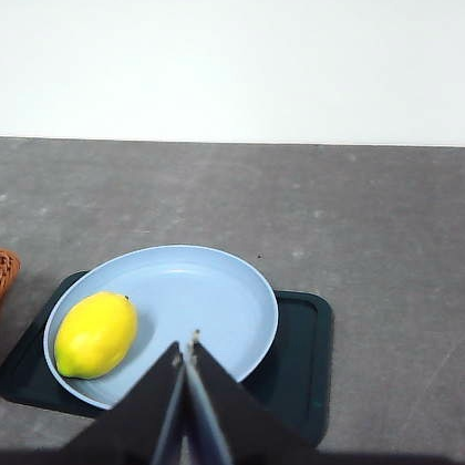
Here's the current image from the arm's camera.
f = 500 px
[request] What is the camera-frame offset (left/right, up/down, forward/back) of the plate at [205, 293] relative to the lemon at [95, 333]? (in centimeters) Positive means left and up and forward.
[reply] (-8.8, +2.4, +8.7)
[request] For the black tray at [305, 360], the stationary target, which direction must the plate at [205, 293] be moved horizontally in the image?
[reply] right
[request] Based on the image, is the lemon at [95, 333] more than 3 cm across? Write 1 for yes and 0 for no.
[reply] 1
